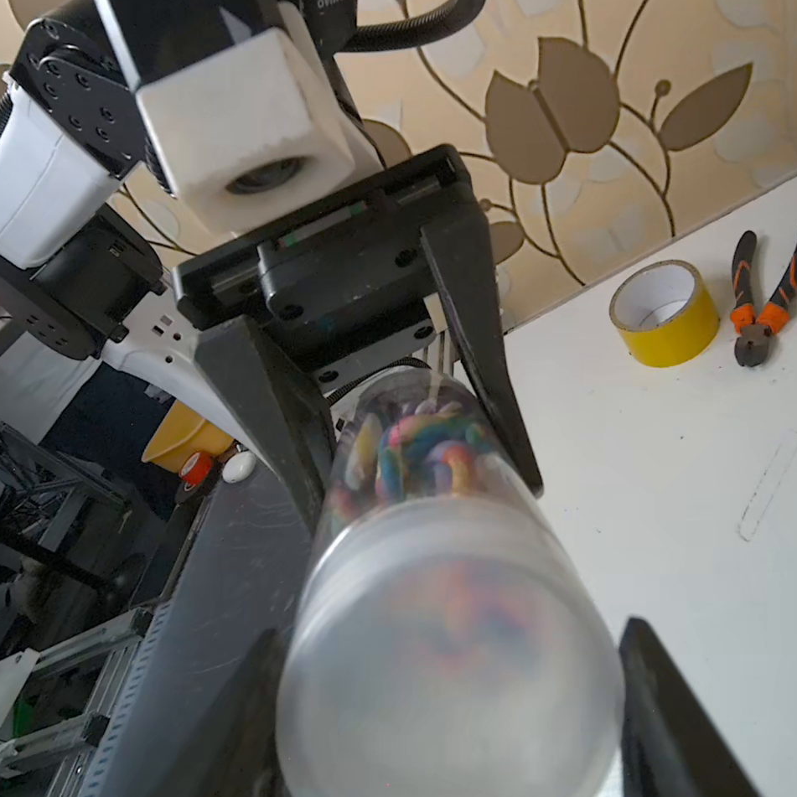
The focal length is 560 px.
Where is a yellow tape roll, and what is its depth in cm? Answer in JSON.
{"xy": [661, 284], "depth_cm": 55.8}
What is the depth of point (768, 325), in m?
0.475
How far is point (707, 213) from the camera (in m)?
0.693
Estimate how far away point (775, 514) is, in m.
0.390
